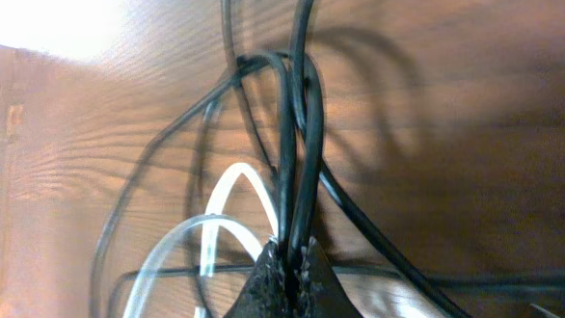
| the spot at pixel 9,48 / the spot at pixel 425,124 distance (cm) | 94.4 |
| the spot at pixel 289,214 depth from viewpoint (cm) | 9.9 |
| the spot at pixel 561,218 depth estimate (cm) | 7.9 |
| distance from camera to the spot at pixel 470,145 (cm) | 9.4 |
